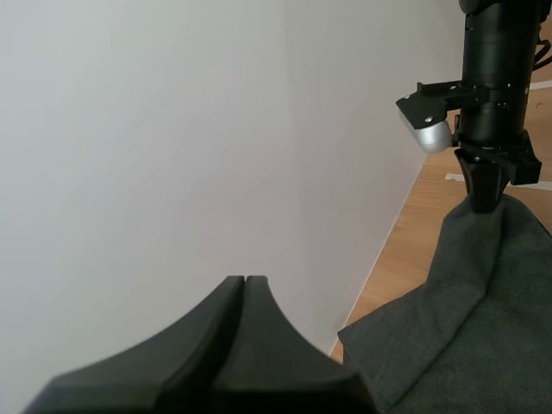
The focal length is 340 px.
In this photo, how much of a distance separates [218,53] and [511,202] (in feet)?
1.399

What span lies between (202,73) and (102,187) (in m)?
0.176

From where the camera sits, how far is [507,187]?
47.1 cm

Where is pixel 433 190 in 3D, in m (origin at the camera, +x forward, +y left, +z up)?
(0.572, -0.259, 0.026)

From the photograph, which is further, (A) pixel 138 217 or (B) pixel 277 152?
(B) pixel 277 152

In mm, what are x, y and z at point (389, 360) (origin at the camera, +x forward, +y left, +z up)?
(470, -151, -220)

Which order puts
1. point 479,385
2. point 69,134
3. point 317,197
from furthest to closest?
point 317,197 > point 479,385 > point 69,134

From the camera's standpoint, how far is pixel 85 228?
1.211 ft

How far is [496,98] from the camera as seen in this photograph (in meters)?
0.299

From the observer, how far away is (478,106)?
30.9cm

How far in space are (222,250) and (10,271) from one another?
8.98 inches

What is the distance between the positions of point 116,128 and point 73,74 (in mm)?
64

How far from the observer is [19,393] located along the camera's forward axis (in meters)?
0.364

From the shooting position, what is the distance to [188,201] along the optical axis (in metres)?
0.421

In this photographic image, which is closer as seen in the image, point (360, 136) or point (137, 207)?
point (137, 207)

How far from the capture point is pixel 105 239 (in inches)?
15.01

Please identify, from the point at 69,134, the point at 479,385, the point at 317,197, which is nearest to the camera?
the point at 69,134

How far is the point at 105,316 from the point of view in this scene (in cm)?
39.5

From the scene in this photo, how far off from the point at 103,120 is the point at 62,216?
0.111 metres

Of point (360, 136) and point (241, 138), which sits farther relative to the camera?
point (360, 136)

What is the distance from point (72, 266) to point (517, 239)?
0.538m

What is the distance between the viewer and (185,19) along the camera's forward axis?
382mm

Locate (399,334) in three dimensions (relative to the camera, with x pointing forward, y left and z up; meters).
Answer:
(0.478, -0.168, -0.185)
